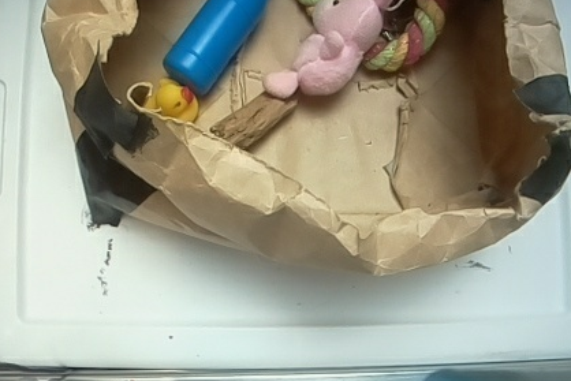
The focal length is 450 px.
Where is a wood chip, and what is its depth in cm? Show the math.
Location: (252, 119)
Edges: (246, 104), (266, 134)
Size in the image = √((266 - 246)² + (134 - 104)²) = 36 px
True size ≈ 2.2 cm
Distance = focal length × true size / size in the image = 450 × 2.2 / 36 = 27.5 cm
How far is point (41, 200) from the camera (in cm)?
29.1
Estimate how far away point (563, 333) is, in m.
0.280
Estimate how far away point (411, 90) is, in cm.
29.2
